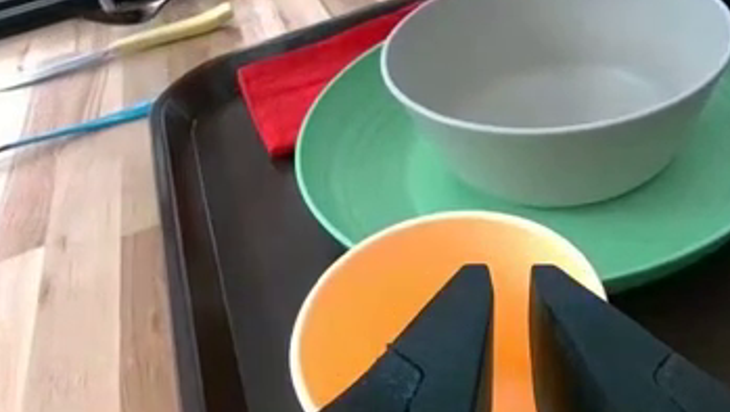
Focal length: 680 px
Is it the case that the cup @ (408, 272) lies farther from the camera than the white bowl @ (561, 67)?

nope

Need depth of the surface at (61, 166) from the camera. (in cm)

about 50.1cm

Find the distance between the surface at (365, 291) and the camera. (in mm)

about 215mm

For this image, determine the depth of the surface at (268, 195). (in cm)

about 41.0cm

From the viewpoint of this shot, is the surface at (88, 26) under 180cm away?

yep

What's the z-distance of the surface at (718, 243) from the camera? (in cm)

about 25.3cm

